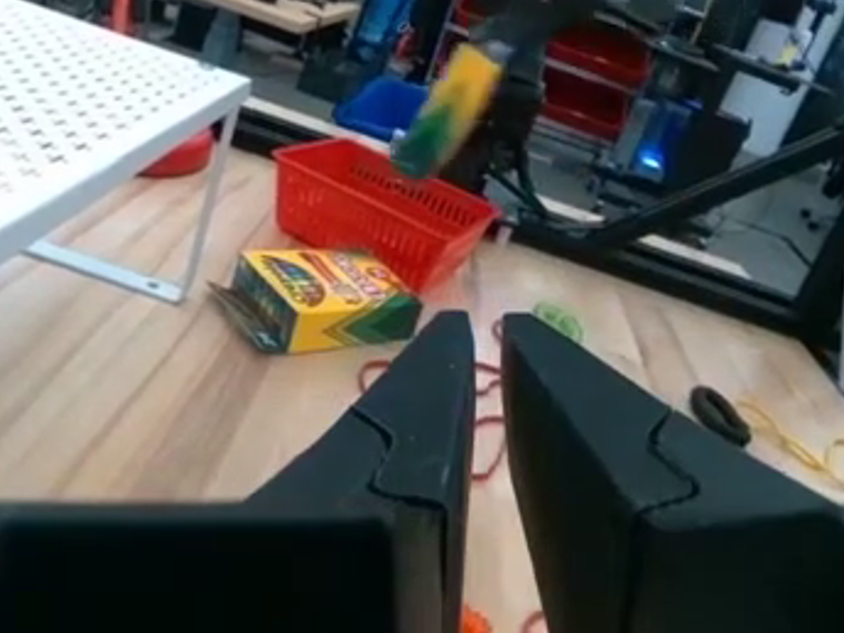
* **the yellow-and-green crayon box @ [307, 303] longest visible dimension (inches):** 4.8
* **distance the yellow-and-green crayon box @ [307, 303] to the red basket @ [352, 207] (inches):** 4.6
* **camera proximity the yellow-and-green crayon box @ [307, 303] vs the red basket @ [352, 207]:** yellow-and-green crayon box
